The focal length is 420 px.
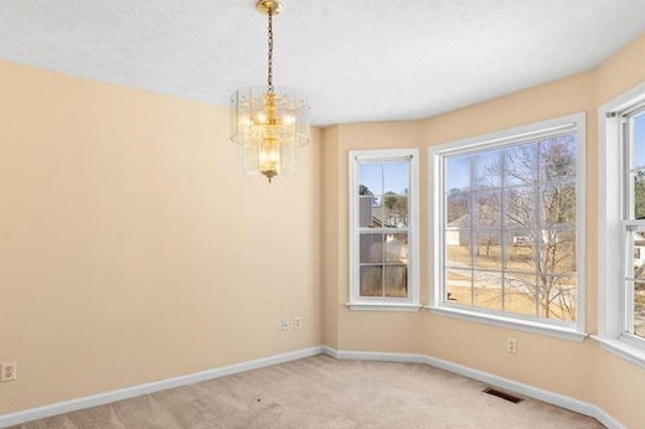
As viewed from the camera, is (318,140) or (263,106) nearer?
(263,106)

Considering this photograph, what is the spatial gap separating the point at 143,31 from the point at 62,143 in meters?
1.20

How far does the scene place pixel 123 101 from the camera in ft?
11.4

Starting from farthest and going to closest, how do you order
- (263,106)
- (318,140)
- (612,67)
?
(318,140)
(612,67)
(263,106)

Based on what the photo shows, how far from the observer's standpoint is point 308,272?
4.63 m

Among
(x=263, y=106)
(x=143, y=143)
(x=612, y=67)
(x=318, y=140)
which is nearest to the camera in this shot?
(x=263, y=106)

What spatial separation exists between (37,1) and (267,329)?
3.20 m

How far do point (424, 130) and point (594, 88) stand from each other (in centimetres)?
156

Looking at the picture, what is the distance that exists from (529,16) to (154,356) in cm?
365

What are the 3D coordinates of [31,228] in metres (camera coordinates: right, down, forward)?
(-2.11, 0.11, 3.00)

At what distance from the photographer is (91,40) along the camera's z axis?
2685 mm

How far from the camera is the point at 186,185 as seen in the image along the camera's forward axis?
377 cm

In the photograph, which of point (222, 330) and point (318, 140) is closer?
point (222, 330)

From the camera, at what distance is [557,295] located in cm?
345

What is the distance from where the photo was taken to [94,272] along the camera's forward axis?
327 centimetres

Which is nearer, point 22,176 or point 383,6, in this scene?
point 383,6

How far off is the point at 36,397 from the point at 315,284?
2698mm

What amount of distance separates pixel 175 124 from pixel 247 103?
1665 mm

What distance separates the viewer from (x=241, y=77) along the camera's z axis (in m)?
3.31

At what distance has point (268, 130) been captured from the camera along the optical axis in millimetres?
2282

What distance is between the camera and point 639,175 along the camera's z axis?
9.38 feet

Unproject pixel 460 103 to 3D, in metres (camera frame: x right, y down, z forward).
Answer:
(1.26, -1.01, 3.93)

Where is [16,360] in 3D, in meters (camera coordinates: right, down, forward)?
(-2.17, 1.04, 2.90)
